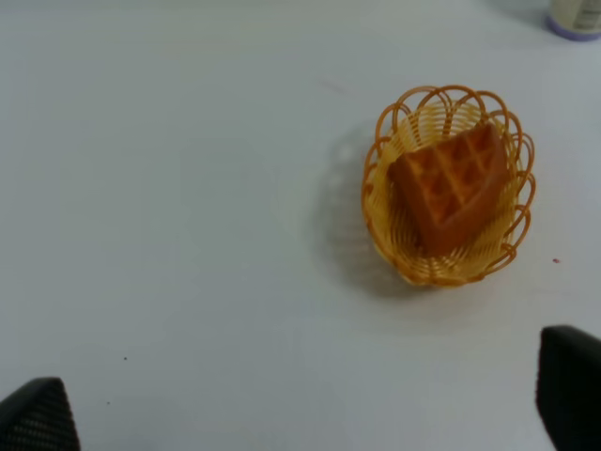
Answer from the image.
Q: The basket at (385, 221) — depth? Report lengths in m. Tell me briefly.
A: Looking through the camera, the basket at (385, 221) is about 0.404 m away.
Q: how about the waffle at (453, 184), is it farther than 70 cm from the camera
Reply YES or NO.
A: NO.
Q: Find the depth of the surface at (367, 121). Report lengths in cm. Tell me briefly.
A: The surface at (367, 121) lies at roughly 50.1 cm from the camera.
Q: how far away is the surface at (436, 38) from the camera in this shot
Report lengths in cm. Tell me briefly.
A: In this image, the depth of the surface at (436, 38) is roughly 57.0 cm.
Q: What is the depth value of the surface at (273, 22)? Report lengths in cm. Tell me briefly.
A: Measured from the camera, the surface at (273, 22) is 59.2 cm away.
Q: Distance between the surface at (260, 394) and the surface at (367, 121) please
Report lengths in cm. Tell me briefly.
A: Measured in 3D, the distance from the surface at (260, 394) to the surface at (367, 121) is 26.1 cm.
